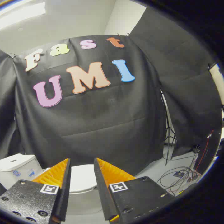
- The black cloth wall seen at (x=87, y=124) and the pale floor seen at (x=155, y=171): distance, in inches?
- Looks like 28.4 inches.
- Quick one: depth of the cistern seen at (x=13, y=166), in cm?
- Close to 18.0 centimetres.
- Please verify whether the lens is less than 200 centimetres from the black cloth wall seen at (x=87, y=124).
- yes
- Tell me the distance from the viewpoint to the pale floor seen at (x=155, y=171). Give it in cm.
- 61.2 centimetres, roughly.
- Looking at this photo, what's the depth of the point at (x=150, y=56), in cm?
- I'd estimate 88.9 centimetres.
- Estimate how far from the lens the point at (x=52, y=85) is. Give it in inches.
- Depth: 27.1 inches.
